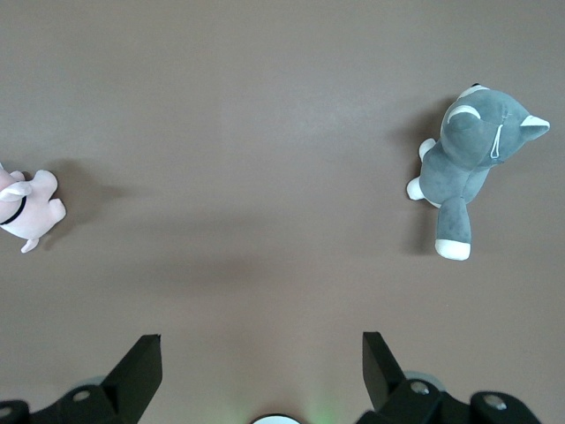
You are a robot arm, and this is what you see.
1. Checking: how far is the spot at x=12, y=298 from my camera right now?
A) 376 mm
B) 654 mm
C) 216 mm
B)
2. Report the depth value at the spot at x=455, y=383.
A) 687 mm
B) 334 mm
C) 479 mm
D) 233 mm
A)
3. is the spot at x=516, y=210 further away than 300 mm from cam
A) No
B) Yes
B)
